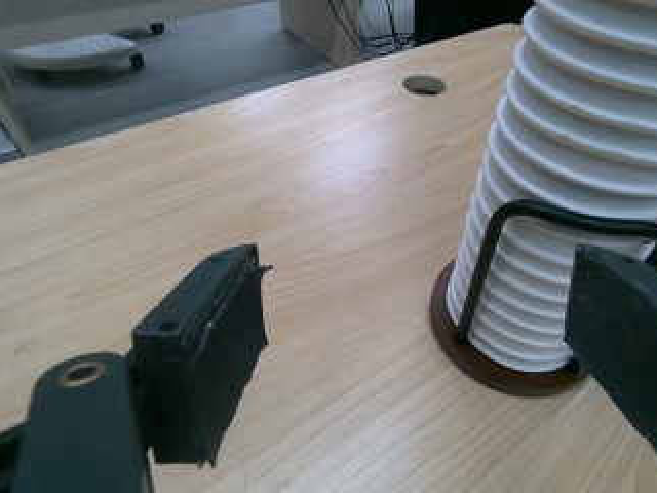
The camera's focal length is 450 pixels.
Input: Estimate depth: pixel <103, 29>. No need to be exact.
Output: 1.27 meters
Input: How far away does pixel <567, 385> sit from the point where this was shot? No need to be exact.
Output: 0.24 meters
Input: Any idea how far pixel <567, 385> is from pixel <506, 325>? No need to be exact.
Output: 0.06 meters
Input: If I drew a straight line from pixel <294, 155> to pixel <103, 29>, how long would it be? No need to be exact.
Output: 1.16 meters
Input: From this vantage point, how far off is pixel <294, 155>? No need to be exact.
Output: 0.41 meters
